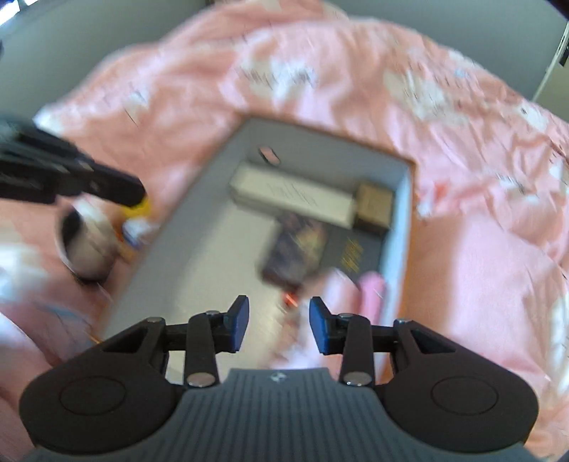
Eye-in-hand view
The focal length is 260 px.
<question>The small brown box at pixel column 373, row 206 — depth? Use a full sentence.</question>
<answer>The depth at the small brown box at pixel column 373, row 206 is 12 inches.</answer>
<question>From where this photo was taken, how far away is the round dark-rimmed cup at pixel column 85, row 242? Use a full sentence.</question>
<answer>From the lens, the round dark-rimmed cup at pixel column 85, row 242 is about 10 inches away.</answer>
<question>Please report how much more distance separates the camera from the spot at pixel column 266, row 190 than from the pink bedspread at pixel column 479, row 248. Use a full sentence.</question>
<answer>From the viewpoint, the spot at pixel column 266, row 190 is farther than the pink bedspread at pixel column 479, row 248 by approximately 5 inches.</answer>
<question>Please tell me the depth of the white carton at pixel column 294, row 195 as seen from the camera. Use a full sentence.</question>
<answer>The white carton at pixel column 294, row 195 has a depth from the camera of 13 inches.</answer>
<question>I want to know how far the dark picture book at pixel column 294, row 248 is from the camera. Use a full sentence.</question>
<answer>The dark picture book at pixel column 294, row 248 has a depth from the camera of 12 inches.</answer>
